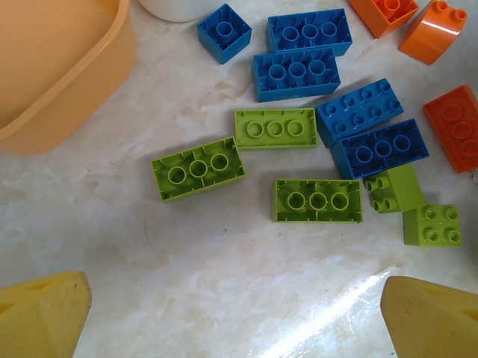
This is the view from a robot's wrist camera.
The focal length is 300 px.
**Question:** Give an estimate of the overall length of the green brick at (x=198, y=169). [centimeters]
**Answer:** 6.3 centimeters.

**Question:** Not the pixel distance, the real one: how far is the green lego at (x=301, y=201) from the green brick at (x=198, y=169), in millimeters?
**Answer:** 80 millimeters.

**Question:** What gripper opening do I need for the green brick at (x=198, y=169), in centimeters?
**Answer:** 3.3 centimeters.

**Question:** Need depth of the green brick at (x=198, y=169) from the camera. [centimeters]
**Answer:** 22.0 centimeters.

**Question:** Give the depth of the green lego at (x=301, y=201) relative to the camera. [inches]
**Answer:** 8.6 inches.

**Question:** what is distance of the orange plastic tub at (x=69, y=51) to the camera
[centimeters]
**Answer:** 24.2 centimeters.

